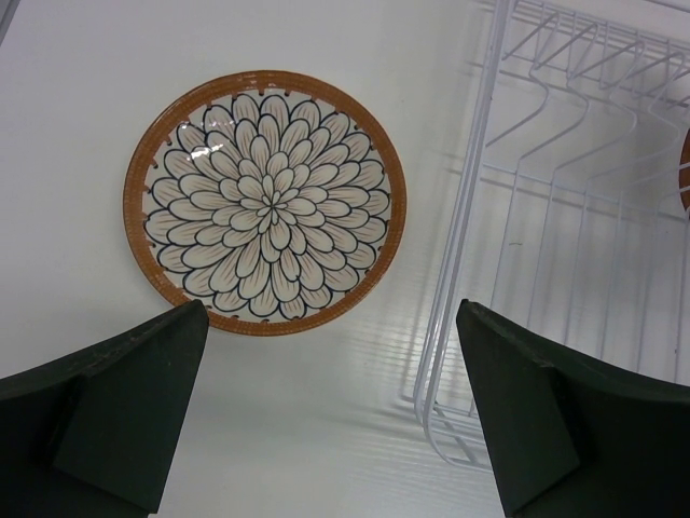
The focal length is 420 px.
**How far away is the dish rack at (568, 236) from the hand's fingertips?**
Close to 0.290 metres.

